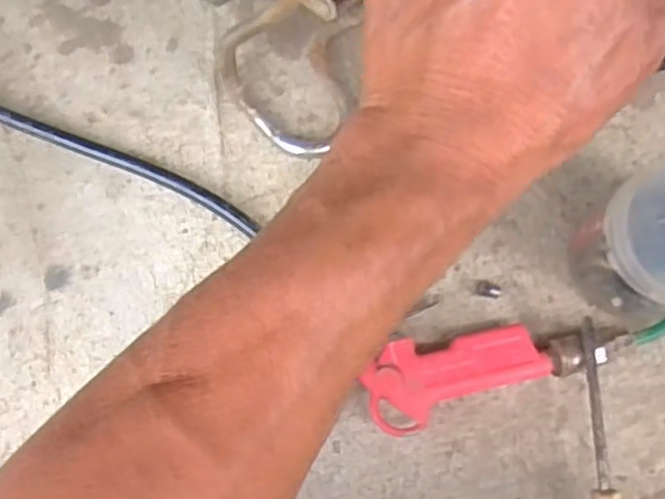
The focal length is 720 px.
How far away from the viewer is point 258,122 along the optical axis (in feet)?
1.59

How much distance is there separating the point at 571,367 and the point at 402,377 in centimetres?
10.0

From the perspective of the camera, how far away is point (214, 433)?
0.18 meters

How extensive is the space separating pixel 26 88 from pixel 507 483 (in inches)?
16.01

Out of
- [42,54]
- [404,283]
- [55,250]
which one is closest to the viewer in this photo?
[404,283]

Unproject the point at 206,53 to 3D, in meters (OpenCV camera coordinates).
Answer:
(-0.088, -0.133, 0.499)

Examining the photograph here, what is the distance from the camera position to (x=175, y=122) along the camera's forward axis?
1.585 ft

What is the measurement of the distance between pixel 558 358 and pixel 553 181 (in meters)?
0.12

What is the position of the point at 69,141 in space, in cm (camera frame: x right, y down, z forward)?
(-17.6, -7.3, 46.9)

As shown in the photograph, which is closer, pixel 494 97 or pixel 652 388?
pixel 494 97

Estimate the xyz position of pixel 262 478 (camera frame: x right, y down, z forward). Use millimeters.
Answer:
(-19, 63, 192)

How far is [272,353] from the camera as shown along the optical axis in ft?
0.65

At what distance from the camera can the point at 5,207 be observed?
453mm

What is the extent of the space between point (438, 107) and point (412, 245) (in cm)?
4.8

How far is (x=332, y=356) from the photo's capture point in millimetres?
207

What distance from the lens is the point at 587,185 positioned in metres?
0.51

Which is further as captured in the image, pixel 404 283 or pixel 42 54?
pixel 42 54

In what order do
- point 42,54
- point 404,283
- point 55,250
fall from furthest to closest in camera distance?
point 42,54 → point 55,250 → point 404,283

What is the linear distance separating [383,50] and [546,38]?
5.3cm

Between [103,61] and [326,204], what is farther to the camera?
[103,61]

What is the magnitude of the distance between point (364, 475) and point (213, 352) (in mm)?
275

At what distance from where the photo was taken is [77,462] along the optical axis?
0.17m

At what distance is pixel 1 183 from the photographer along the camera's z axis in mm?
457
